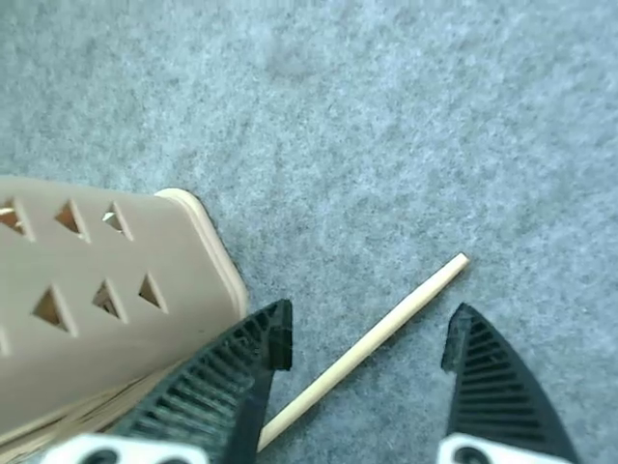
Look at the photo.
How far away does the stray chopstick at 396,324 sit from the point where this was shot, in mm? Number only.

145

Estimate, in the real 3D scene, the distance from the stray chopstick at 396,324 to the basket at 117,280. [mm] Number only.

88

Which of point 384,411 or the basket at 117,280 is the shorter distance from the camera?

basket at 117,280

is point 532,400 closer than 200 millimeters to the camera

Yep.

